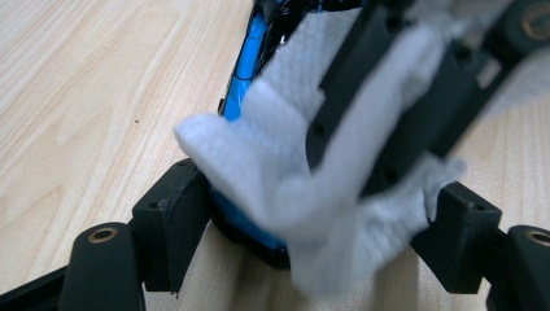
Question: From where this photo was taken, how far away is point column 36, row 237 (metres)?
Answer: Looks like 0.108 metres.

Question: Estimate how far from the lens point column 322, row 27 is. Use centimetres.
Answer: The camera is 6.4 centimetres from point column 322, row 27.

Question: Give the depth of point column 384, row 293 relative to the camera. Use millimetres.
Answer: Roughly 92 millimetres.

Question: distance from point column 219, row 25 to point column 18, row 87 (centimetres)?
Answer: roughly 11.1 centimetres

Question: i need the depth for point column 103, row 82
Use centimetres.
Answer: Roughly 14.4 centimetres.

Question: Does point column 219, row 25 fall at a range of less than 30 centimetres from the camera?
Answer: Yep.

